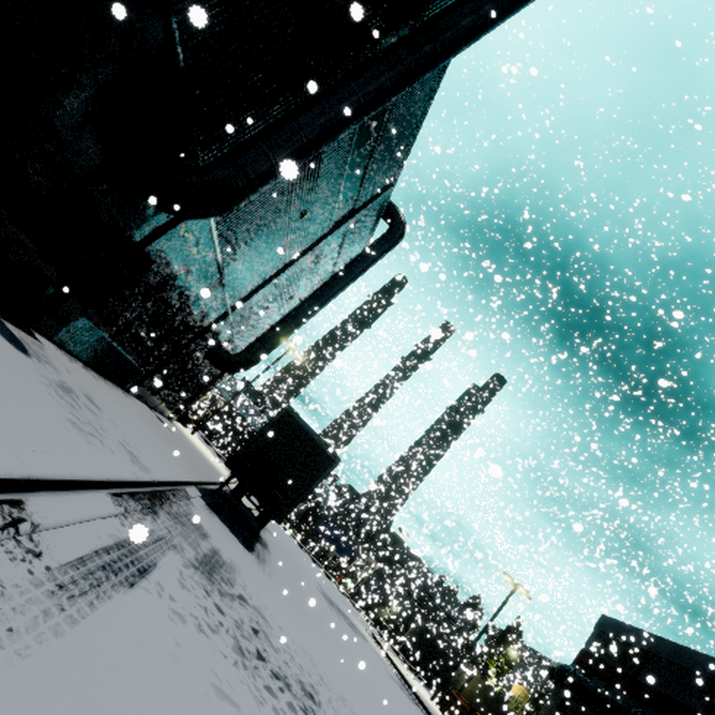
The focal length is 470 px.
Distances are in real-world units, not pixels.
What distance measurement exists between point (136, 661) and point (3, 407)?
9.61 feet

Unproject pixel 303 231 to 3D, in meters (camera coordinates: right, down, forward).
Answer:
(-2.19, -5.07, 18.63)

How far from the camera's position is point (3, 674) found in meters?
2.54

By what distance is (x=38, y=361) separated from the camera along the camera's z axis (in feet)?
26.6

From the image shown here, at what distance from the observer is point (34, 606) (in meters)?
3.24

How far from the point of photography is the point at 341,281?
23.4 m

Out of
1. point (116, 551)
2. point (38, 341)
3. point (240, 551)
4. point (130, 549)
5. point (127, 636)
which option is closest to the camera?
point (127, 636)

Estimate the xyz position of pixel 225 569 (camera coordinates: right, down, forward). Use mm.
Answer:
(-2735, 4369, 9679)

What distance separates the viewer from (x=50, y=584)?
363cm

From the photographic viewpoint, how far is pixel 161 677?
3999 mm

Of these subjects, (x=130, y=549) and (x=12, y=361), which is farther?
(x=12, y=361)

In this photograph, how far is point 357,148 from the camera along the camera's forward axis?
54.3 feet

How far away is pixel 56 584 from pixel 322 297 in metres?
19.9

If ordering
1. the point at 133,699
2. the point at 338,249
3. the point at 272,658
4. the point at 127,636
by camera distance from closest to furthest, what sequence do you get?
1. the point at 133,699
2. the point at 127,636
3. the point at 272,658
4. the point at 338,249

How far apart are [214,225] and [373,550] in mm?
60615

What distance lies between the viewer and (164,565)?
253 inches

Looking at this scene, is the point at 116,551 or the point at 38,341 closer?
the point at 116,551

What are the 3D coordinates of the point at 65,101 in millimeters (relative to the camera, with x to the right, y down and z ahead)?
(-4378, -3835, 6851)

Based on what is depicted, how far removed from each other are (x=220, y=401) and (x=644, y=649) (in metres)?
61.0

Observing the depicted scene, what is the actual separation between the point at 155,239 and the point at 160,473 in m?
5.44

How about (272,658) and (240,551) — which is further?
(240,551)

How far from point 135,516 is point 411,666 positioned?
186 ft

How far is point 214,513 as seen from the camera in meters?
14.5
